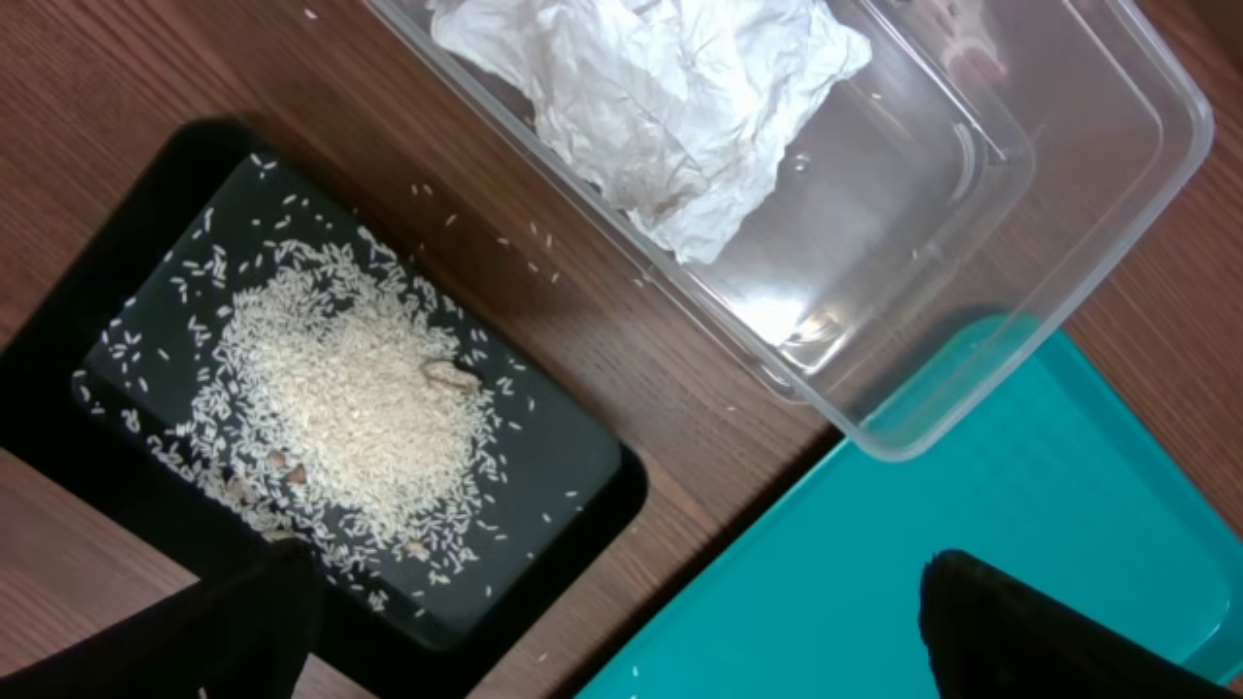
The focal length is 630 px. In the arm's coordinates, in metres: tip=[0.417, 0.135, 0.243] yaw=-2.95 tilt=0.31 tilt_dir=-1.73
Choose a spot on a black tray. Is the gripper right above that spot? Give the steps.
Black tray: at (564, 484)
Spot straight below the gripper: (571, 336)
Offset right in the image ≈ -0.004 m
Offset up in the image ≈ -0.083 m
Image right, in the arm's axes = (cos(yaw), sin(yaw)) = (cos(-2.95), sin(-2.95)) = (-0.982, -0.190)
Image up, in the arm's axes = (-sin(yaw), cos(yaw)) = (0.190, -0.982)
Move = offset right · image right + offset up · image up = -0.004 · (-0.982, -0.190) + (-0.083) · (0.190, -0.982) = (-0.012, 0.082) m
New position = tip + move = (0.417, 0.135) + (-0.012, 0.082) = (0.405, 0.217) m
Distance to move = √((-0.012)² + 0.082²) = 0.083 m
Lined up (within 0.02 m)? 0.083 ≥ 0.02, so no
